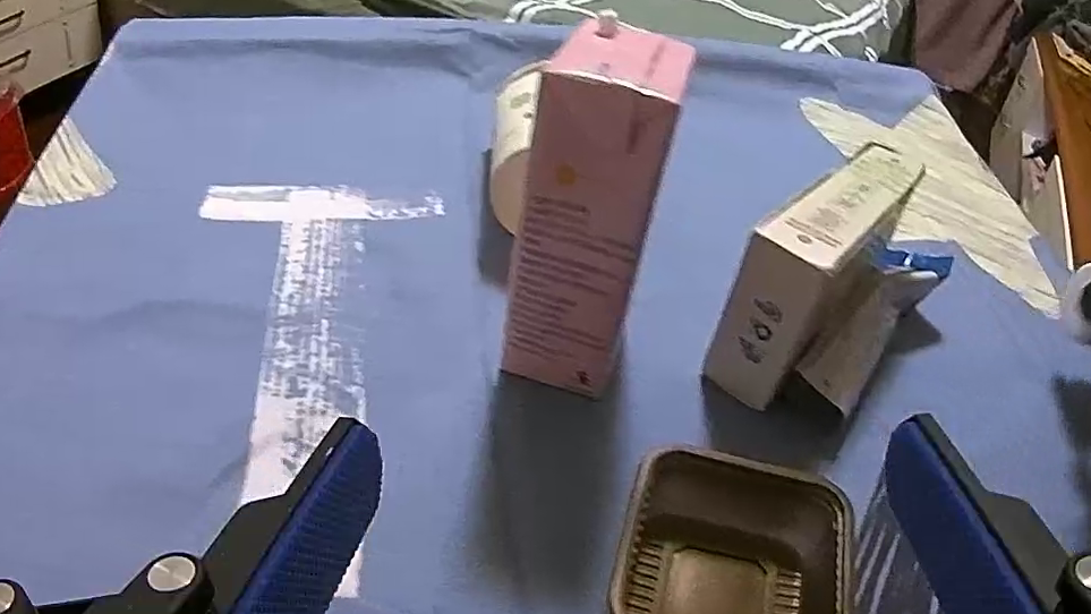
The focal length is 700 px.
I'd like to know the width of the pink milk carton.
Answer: 1.5 in
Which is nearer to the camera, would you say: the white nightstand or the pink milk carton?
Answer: the pink milk carton
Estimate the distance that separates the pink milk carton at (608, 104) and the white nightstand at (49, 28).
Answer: 76.9 in
